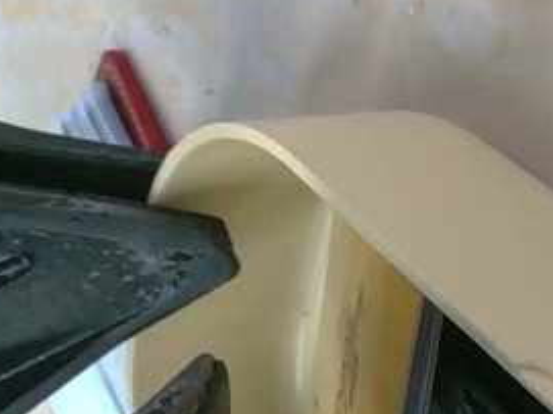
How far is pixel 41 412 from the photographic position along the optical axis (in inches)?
15.33

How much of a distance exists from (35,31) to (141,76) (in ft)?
0.225

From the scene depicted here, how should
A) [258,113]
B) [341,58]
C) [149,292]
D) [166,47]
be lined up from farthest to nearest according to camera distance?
[166,47] > [258,113] > [341,58] > [149,292]

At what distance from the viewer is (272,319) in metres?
0.180

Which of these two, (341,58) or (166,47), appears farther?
(166,47)

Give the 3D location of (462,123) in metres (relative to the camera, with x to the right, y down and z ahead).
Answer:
(0.032, -0.014, 0.152)

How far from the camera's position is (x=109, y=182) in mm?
172

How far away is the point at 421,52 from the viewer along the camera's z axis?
0.156m

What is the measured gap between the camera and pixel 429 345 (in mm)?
135

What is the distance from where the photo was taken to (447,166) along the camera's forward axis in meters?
0.133

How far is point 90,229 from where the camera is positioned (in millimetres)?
147

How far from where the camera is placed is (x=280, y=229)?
172 mm

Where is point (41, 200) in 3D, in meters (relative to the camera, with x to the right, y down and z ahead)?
(-0.038, -0.001, 0.150)

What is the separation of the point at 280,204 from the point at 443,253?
6.1 cm

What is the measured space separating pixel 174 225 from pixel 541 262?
0.208 ft

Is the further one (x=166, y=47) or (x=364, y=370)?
(x=166, y=47)

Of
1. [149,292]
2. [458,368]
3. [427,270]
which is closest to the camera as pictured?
[427,270]

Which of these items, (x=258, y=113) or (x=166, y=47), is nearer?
(x=258, y=113)

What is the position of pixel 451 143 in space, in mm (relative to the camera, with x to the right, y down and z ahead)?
(28, -10, 139)

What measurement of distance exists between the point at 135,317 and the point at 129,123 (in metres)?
0.099

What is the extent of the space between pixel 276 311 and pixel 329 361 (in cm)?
1.6

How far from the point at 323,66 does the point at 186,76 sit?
5.4 centimetres

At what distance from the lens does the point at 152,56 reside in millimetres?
234
